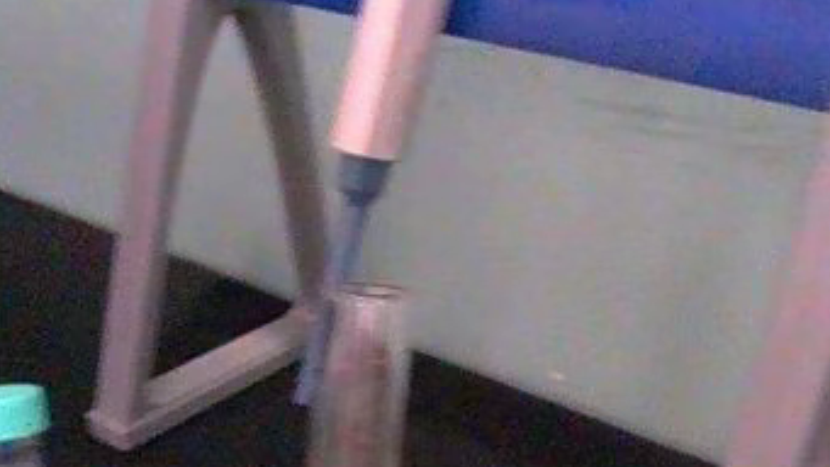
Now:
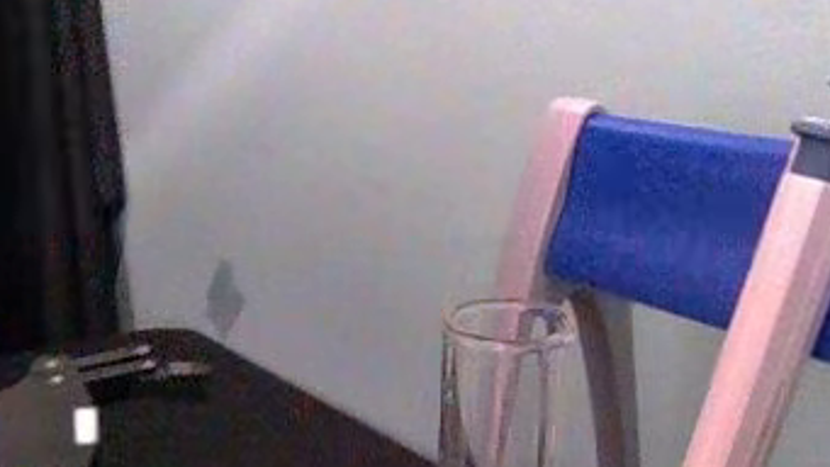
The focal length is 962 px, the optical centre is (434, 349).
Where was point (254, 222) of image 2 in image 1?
out of view
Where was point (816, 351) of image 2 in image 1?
[451, 24]
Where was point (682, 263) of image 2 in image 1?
out of view
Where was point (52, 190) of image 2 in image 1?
out of view
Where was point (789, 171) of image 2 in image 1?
out of view
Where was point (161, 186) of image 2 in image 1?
out of view
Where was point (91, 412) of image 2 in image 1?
out of view
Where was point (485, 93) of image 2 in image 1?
out of view
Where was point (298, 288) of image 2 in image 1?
out of view
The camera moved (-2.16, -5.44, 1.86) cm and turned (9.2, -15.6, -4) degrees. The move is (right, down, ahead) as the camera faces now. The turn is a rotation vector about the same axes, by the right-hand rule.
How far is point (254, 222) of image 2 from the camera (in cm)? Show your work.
In image 1: out of view, so can't triangulate
Depth ≈ 81.9 cm
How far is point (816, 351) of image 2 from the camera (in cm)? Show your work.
In image 1: (451, 24)
Lens distortion: small
Without the rotation = (451, 24) rotated by (-9.2, 15.6, 4) degrees = (733, 190)
Parallax in y = 190 − 351 = -161 px
Pixels from centre = 190 − 349 = -159 px
Depth = (focal length × move down − pixels from centre × move ahead) / parallax = (962 × (-5.44) − (-159) × 1.86) / (-161) = (-5233.28 − (-295.74)) / (-161) = -4937.54 / (-161) = 30.7 cm
